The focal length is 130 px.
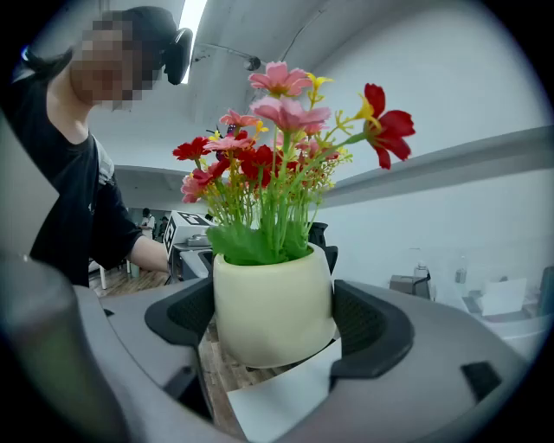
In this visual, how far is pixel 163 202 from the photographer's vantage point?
3753mm

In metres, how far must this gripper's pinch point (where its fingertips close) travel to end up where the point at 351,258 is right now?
1.048

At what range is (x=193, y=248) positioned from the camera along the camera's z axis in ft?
0.599

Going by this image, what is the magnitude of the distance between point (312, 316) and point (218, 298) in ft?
0.188

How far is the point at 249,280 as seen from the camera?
61 millimetres

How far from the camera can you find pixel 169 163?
1856 millimetres

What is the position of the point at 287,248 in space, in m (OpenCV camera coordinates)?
(0.010, 0.022, 0.092)

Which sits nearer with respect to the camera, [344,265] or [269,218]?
[269,218]

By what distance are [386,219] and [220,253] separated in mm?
1011

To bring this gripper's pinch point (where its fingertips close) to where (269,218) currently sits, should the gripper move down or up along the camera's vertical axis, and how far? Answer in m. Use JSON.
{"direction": "up", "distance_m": 0.053}

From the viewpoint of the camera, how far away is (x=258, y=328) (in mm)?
58

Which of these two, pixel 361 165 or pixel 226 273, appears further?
pixel 361 165

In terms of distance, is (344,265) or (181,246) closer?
(181,246)

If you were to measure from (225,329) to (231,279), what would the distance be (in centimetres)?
4.0

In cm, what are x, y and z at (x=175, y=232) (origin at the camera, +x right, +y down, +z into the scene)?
(-15.6, 2.2, 17.7)

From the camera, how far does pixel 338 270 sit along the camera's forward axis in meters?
1.007

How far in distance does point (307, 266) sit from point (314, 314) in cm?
3.1

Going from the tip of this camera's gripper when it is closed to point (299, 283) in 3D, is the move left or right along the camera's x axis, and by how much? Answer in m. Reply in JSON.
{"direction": "right", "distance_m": 0.020}

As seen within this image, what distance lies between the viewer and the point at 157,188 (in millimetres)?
3608

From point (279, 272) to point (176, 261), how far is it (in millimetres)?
181

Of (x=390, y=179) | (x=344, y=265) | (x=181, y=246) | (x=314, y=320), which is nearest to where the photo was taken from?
(x=314, y=320)

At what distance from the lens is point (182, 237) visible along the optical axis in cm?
18.8

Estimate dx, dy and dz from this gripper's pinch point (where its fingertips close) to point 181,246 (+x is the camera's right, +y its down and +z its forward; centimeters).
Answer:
(-13.7, -1.0, 6.9)

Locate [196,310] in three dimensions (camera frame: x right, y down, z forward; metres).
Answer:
(-0.044, 0.053, 0.059)

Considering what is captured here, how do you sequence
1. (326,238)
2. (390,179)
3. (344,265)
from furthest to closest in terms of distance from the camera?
(326,238)
(344,265)
(390,179)

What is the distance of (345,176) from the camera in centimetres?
86.2

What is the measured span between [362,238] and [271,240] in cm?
102.3
